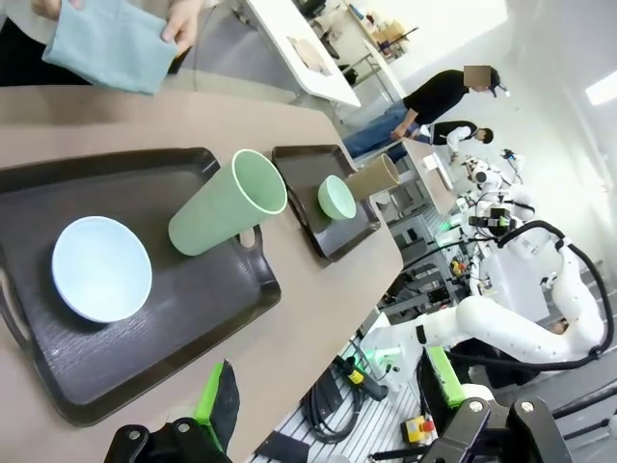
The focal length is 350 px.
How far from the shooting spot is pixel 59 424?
0.259 meters

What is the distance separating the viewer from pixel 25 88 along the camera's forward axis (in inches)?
13.62

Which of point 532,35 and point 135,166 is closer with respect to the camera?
point 135,166

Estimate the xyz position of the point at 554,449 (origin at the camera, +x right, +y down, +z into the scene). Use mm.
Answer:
(65, 55, 62)

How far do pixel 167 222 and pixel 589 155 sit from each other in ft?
14.340

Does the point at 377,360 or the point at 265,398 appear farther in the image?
the point at 377,360

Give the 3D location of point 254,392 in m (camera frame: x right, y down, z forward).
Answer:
(-0.079, 0.245, 0.521)

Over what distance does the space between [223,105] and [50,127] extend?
1.555 ft

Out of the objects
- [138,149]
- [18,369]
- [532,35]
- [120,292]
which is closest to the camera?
[18,369]

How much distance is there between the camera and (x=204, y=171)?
24.39 inches

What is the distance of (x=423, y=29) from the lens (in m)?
3.340

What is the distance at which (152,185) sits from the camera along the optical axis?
20.03 inches

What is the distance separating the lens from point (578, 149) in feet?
9.932

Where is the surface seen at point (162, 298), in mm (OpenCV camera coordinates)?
(-191, 81, 444)

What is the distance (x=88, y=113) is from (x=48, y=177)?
146mm

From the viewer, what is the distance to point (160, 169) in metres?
0.533

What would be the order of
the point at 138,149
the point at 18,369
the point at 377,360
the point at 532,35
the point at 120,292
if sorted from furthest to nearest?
the point at 532,35 > the point at 377,360 > the point at 138,149 > the point at 120,292 > the point at 18,369

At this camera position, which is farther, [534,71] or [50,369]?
[534,71]

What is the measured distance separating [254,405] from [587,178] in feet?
14.296

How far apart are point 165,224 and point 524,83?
4.156 meters

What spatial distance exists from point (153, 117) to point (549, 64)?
4180mm

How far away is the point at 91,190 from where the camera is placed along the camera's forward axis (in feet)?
1.328

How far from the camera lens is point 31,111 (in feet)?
1.147
